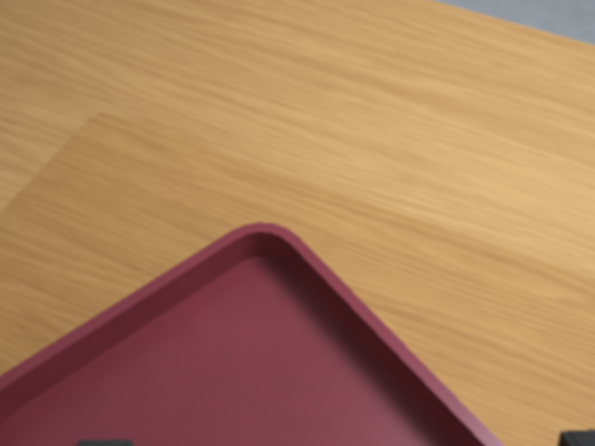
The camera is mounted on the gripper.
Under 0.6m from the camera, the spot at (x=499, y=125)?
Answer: Yep.
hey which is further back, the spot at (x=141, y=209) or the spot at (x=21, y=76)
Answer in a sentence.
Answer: The spot at (x=21, y=76) is further.
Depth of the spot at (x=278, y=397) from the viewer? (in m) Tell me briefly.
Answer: Estimated at 0.299m.
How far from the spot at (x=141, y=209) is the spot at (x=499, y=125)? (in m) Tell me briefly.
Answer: Close to 0.282m.
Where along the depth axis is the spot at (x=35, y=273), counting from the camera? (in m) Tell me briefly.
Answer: 0.352m.
